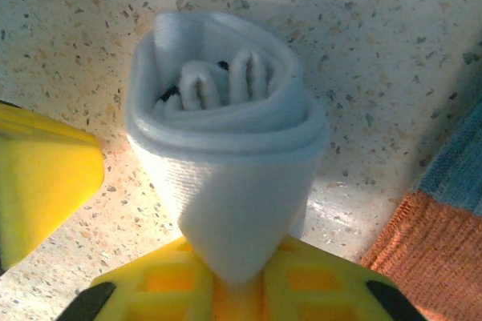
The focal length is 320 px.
Shifting my gaze from the orange cuff seen at 435,257 to the white sock seen at 224,170 in this shot, do my eyes move left or right? Left
If only the left half of the picture were kept, would the orange cuff seen at 435,257 be cropped out? Yes
Lowering the maximum range of a depth filter until one of the orange cuff seen at 435,257 or the white sock seen at 224,170 is dropped, which goes first? The orange cuff
Would `dist(the white sock seen at 224,170) < dist(the orange cuff seen at 435,257)` evaluate to true, with dist measured from the camera? Yes
